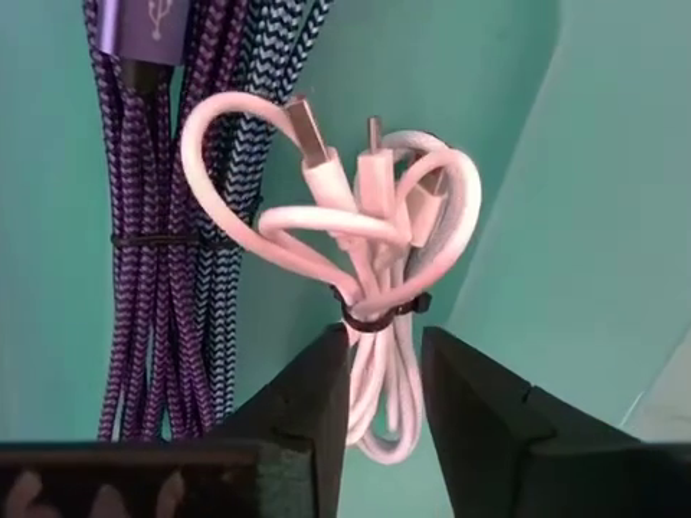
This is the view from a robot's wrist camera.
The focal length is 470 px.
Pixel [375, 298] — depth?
102 millimeters
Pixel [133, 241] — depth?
102 millimeters
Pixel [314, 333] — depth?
129 millimeters
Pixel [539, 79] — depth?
102 millimeters
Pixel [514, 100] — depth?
103 millimeters
